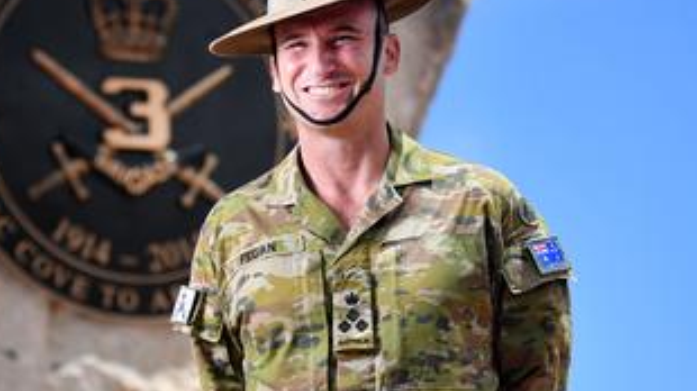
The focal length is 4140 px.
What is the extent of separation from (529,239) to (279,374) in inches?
20.8

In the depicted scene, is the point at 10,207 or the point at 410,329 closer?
the point at 410,329

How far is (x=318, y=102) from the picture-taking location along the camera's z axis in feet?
23.5

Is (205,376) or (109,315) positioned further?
(109,315)

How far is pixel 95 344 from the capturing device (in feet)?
46.7

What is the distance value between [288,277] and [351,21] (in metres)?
0.47

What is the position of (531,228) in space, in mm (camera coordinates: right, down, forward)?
(323, 57, 7301)

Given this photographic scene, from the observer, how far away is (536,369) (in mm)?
7234

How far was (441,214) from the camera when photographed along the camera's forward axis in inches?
282

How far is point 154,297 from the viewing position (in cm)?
1442

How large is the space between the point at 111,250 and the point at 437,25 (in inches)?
70.3

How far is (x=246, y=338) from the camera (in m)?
7.24

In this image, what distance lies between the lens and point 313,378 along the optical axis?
697 cm

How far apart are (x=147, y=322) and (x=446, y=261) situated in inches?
290

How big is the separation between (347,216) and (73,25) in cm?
730

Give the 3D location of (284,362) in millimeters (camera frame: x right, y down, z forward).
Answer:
(-109, 286, 7060)

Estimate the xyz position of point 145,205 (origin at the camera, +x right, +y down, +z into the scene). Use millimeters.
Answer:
(-711, 35, 14450)

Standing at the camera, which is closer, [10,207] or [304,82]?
[304,82]

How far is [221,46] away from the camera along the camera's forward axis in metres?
7.56

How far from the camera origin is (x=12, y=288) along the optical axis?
14105 millimetres

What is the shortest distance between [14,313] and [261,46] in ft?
22.1
